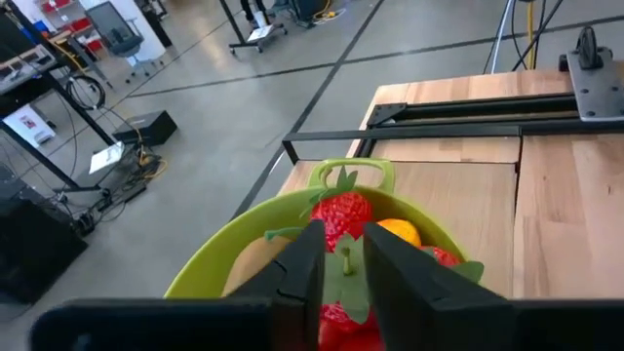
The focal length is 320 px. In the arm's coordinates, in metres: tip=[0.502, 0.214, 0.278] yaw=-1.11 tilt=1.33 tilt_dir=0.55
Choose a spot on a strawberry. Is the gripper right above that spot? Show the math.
Strawberry: at (344, 292)
Spot straight below the gripper: (362, 277)
Error right in the image ≈ -0.008 m
Error up in the image ≈ -0.005 m
Image right, in the arm's axes = (cos(yaw), sin(yaw)) = (cos(-1.11), sin(-1.11)) = (0.445, -0.896)
Image up, in the arm's axes = (-sin(yaw), cos(yaw)) = (0.896, 0.445)
Move = error right * image right + error up * image up = -0.008 * (0.445, -0.896) + (-0.005) * (0.896, 0.445) = (-0.008, 0.005) m
Goal = tip + move = (0.502, 0.214) + (-0.008, 0.005) = (0.494, 0.219) m
Length of the move = sqrt((-0.008)^2 + 0.005^2) = 0.009 m
Lined up (within 0.02 m)? 0.009 < 0.02, so yes
